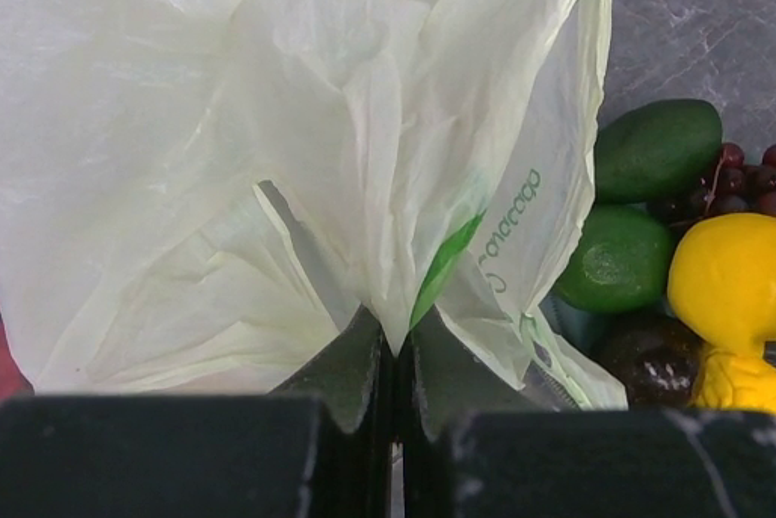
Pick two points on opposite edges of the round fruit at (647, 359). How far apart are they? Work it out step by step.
True span ≈ 5.6 cm
Endpoints: (595, 357), (698, 361)
Apparent span = √((698 - 595)² + (361 - 357)²) = 103 px
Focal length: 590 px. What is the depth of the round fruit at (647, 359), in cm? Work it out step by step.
Distance = focal length × true span / apparent span = 590 × 5.6 / 103 = 32.1 cm
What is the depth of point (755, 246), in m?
0.302
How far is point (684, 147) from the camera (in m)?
0.347
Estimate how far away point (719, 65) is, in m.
0.445
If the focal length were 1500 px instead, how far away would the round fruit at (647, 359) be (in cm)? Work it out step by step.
Distance = focal length × true span / apparent span = 1500 × 5.6 / 103 = 81.6 cm
